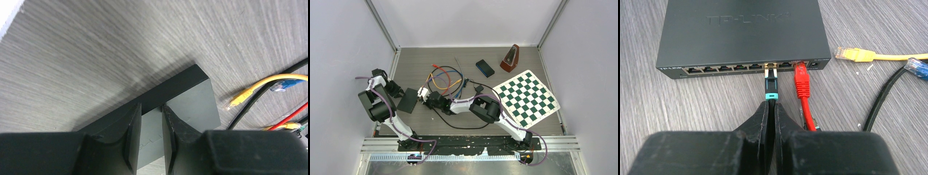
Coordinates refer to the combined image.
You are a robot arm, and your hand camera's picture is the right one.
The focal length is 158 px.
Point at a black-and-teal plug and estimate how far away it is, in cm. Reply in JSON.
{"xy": [771, 85], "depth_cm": 14.5}
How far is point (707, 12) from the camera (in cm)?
15.6
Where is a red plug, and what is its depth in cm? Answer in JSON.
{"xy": [801, 78], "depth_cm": 14.8}
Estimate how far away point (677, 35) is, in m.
0.146
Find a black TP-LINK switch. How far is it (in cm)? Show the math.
Position in the image: (744, 33)
Endpoints: (661, 39), (827, 39)
Size in pixels = 827 − 661 = 166 px
Real size ≈ 15.8 cm
Distance = focal length × real size ÷ size in pixels = 158 × 15.8 ÷ 166 = 15.0 cm
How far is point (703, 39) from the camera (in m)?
0.146
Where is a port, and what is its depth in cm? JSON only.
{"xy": [770, 67], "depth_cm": 15.1}
